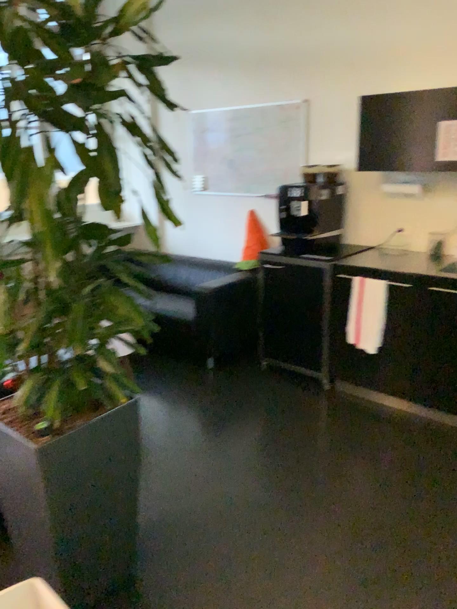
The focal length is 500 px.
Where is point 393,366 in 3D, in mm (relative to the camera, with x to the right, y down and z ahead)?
(990, 411, 3021)

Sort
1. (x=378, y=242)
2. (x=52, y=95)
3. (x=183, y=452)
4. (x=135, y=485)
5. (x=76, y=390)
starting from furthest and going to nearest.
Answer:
(x=378, y=242), (x=183, y=452), (x=135, y=485), (x=76, y=390), (x=52, y=95)

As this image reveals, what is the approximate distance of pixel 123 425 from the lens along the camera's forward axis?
5.84 ft

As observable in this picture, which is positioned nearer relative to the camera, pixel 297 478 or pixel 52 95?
pixel 52 95

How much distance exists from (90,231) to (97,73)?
0.47m

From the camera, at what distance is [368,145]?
3066 millimetres

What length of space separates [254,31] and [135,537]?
331 cm

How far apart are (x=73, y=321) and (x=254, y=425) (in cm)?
172

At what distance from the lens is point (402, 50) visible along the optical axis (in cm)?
314

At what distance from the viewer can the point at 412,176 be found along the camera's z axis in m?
3.25

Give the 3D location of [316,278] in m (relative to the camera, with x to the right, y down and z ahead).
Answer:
(0.57, -0.13, 3.25)

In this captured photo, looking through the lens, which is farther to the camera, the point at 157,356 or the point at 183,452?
the point at 157,356

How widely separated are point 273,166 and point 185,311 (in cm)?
133

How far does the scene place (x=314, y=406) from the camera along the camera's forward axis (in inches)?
127

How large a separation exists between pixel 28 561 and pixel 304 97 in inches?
129

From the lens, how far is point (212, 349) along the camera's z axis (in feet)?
12.3

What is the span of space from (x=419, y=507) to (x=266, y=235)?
2.40 meters

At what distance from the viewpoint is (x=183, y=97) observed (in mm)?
4367

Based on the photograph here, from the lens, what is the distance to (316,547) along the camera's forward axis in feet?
6.78

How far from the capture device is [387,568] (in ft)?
6.43

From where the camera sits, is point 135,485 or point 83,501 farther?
point 135,485

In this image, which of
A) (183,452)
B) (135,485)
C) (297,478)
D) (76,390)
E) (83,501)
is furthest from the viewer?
(183,452)

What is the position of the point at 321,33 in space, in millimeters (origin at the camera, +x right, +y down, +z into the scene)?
(626, -1765, 3363)
